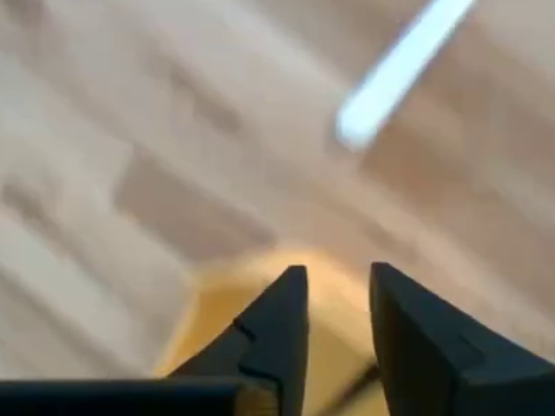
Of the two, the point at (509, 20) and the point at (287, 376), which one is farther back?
The point at (509, 20) is the farther one.
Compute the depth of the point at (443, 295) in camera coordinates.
The camera is 22.4 cm from the point at (443, 295).
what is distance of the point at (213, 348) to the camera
That's 6.6 cm.
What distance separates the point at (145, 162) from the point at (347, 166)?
roughly 11.1 cm
